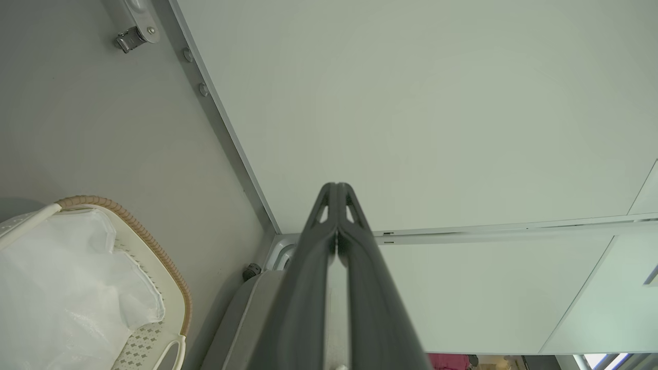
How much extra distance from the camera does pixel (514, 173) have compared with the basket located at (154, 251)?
Approximately 0.300 m
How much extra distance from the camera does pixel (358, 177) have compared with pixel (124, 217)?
Approximately 0.425 m
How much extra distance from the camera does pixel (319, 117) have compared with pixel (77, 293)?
Approximately 0.318 m
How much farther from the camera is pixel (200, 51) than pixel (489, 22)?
Approximately 0.120 m
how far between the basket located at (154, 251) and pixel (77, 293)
Approximately 0.122 m
